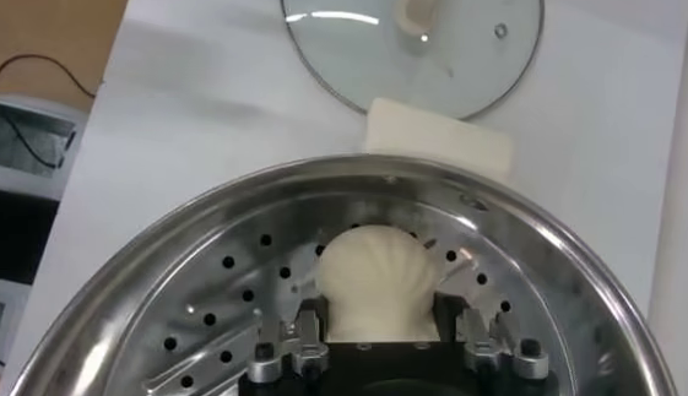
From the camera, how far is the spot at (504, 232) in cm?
20.5
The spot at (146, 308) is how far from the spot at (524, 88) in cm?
40.5
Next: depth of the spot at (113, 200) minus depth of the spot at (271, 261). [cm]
14.7
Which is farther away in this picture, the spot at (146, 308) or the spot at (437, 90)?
spot at (437, 90)
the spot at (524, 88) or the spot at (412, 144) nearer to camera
spot at (412, 144)
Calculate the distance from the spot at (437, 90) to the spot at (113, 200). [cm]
33.5
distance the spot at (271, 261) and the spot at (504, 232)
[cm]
13.5
